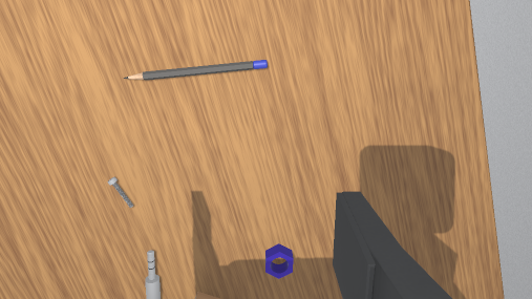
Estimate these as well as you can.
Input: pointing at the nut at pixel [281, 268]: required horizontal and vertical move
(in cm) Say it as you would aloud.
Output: five centimetres right / eighteen centimetres down
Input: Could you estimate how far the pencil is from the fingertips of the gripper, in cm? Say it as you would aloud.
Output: twenty-two centimetres
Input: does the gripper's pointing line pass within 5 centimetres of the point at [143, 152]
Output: no
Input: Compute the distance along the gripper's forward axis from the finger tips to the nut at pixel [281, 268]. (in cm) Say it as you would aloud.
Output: twenty-two centimetres
